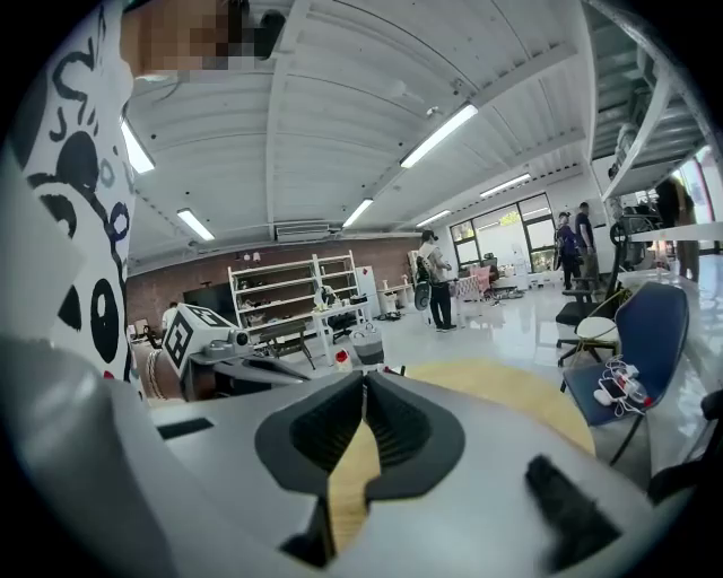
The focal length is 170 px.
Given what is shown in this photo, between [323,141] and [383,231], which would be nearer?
[323,141]

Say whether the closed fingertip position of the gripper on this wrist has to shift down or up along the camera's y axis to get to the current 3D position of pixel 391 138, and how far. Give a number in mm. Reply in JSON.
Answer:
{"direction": "up", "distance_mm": 2188}

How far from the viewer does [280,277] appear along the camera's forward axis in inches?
166.93

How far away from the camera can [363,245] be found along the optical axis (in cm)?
541.2

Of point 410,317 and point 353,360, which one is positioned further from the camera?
point 410,317

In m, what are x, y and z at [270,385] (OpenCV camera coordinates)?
(-0.094, 0.096, 0.141)

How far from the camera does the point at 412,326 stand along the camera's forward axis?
3521mm

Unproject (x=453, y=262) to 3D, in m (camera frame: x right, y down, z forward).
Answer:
(2.799, -0.831, 5.065)

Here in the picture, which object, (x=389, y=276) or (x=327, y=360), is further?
(x=389, y=276)

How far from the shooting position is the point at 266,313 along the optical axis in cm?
391.1

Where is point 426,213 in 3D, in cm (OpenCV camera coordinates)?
(179.7, -222.1, 467.4)

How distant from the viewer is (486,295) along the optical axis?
4353mm

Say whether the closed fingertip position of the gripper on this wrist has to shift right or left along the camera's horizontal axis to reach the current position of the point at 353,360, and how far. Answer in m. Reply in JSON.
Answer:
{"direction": "left", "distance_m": 0.187}

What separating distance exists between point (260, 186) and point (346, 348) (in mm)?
3182

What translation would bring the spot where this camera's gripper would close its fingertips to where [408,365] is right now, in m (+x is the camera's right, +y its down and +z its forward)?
(0.544, 0.924, 1.914)

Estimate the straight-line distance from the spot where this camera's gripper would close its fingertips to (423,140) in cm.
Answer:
251.4

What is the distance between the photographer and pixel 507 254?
13.760ft

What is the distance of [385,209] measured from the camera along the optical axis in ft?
14.444

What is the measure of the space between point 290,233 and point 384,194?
2418mm

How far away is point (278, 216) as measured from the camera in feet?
11.452

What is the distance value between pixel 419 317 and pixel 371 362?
2.223 meters

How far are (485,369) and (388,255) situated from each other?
5.494 metres

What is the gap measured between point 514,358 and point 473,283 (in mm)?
1662

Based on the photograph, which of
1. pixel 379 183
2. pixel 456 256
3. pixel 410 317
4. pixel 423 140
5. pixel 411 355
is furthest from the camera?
pixel 456 256

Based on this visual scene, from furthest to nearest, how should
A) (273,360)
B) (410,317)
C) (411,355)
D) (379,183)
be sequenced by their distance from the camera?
(410,317)
(379,183)
(411,355)
(273,360)

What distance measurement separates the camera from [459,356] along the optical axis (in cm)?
191.2

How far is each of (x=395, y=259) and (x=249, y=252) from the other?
4.597 metres
